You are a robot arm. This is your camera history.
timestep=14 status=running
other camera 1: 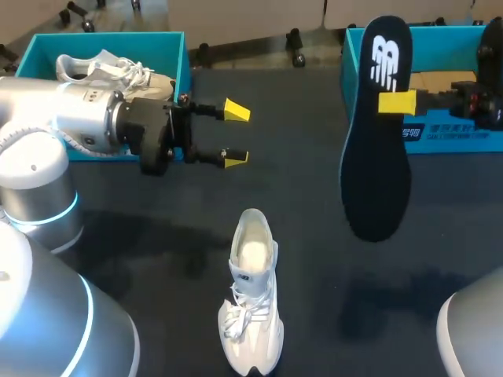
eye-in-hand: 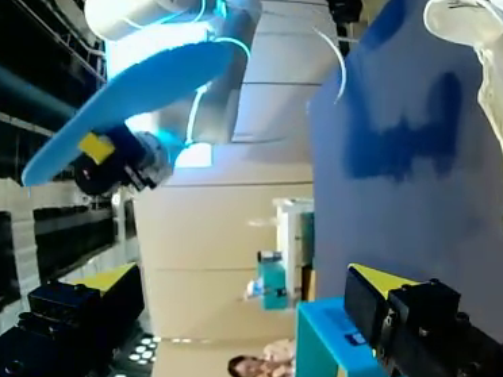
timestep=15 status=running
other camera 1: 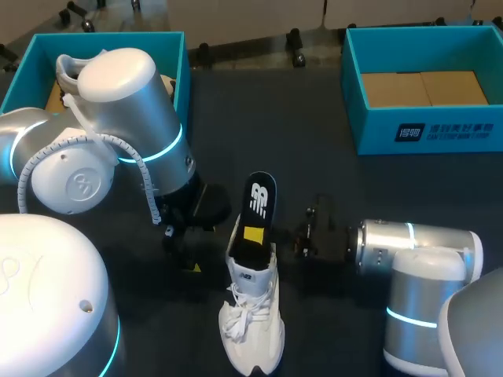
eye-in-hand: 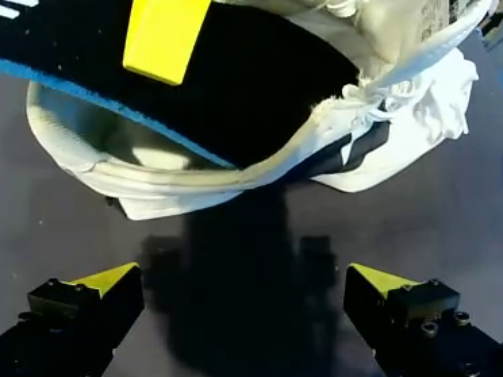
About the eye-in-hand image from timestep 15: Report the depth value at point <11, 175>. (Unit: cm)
19 cm
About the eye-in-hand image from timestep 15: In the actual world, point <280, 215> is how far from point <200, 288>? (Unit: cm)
7 cm
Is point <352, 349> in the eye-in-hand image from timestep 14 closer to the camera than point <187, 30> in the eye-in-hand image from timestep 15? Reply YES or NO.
NO
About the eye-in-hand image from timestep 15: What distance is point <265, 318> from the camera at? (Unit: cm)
19 cm
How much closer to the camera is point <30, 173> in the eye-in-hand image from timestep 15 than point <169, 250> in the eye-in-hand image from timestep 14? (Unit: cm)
218 cm
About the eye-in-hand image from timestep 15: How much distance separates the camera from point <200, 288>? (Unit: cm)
19 cm
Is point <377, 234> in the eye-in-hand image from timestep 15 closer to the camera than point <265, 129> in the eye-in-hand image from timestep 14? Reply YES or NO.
YES
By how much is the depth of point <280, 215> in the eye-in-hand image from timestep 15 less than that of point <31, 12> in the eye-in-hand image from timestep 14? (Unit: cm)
249 cm
